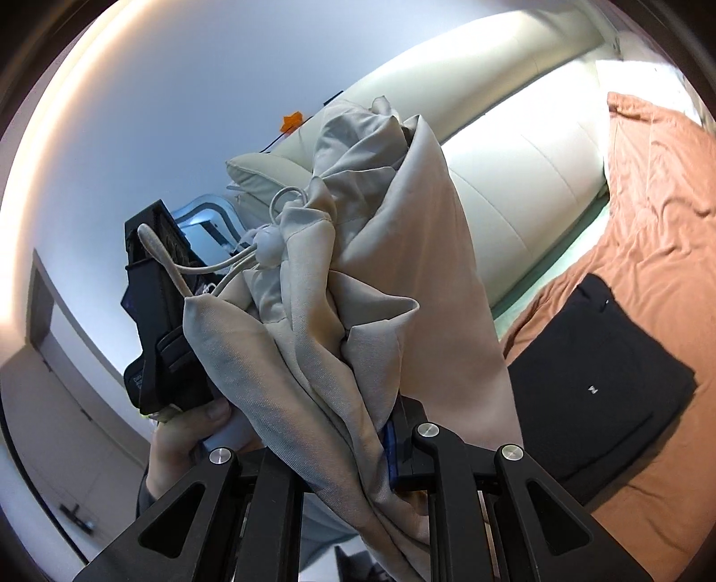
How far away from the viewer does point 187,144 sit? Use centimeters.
I'd estimate 62.9 cm.
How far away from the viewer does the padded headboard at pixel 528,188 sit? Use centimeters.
I'd estimate 49.3 cm.
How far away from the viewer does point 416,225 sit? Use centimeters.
I'd estimate 11.8 cm.
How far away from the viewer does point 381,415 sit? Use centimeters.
I'd estimate 8.8 cm.
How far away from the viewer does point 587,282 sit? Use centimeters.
I'd estimate 36.3 cm.
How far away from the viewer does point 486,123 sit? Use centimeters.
I'd estimate 48.3 cm.
